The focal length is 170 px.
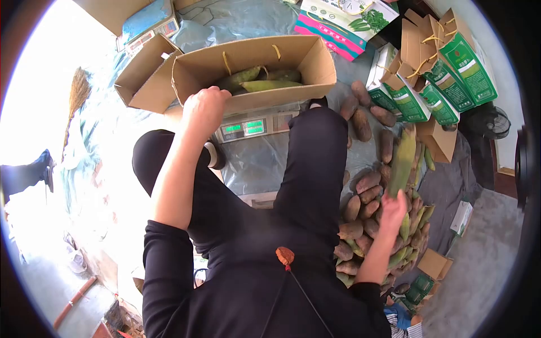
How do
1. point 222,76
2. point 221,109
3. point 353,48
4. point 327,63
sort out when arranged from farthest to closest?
point 353,48
point 222,76
point 327,63
point 221,109

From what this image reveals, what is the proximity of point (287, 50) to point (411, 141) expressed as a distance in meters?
0.439

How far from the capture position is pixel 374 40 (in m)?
0.662

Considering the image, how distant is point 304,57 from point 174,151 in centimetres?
46.1

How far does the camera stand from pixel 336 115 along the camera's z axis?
28.2cm

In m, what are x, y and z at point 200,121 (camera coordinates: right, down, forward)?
(-0.100, -0.072, 0.248)

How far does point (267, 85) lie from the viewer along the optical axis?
1.441 ft

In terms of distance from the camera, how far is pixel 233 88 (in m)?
0.527

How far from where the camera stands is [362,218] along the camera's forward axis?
0.747 meters

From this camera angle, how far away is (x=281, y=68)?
53.4 centimetres

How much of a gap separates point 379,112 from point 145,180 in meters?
0.922

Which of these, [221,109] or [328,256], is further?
[328,256]

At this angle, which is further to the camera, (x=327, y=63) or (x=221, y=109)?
(x=327, y=63)

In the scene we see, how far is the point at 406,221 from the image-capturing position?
0.602 meters

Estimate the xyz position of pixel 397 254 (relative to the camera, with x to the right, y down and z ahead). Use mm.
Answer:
(668, 439, 598)

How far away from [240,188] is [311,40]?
2.025ft

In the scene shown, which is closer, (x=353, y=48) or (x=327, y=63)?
(x=327, y=63)

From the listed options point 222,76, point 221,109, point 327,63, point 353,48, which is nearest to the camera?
point 221,109

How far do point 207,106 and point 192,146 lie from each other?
0.227 feet

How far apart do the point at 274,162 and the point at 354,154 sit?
39.5 centimetres

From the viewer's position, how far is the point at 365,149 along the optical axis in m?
0.755

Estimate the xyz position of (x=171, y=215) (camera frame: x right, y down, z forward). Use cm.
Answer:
(-15.4, 7.8, 24.5)

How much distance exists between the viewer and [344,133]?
0.299 metres
